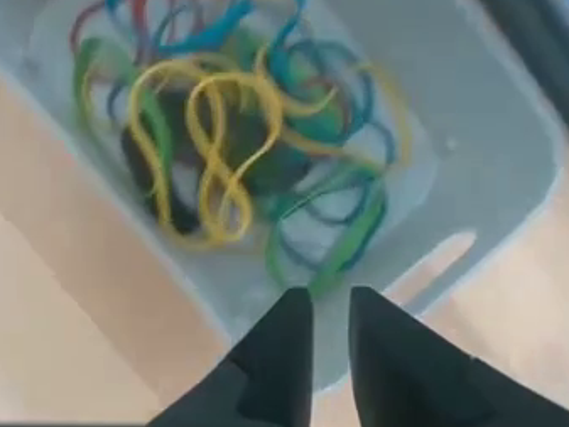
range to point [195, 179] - 22.9 cm
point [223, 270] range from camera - 25.4 cm
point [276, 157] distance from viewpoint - 23.2 cm
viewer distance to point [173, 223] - 23.1 cm
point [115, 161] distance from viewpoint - 24.4 cm
